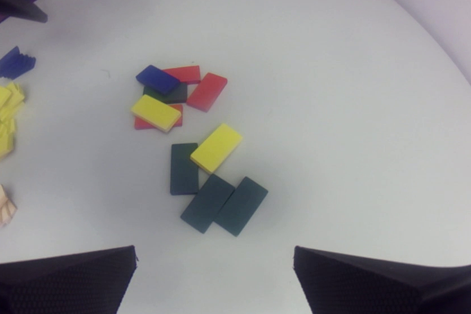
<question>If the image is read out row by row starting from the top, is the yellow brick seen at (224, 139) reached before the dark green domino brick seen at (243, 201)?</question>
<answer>yes</answer>
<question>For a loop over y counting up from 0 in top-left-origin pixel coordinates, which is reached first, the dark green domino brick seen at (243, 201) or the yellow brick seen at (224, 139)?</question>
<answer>the yellow brick</answer>
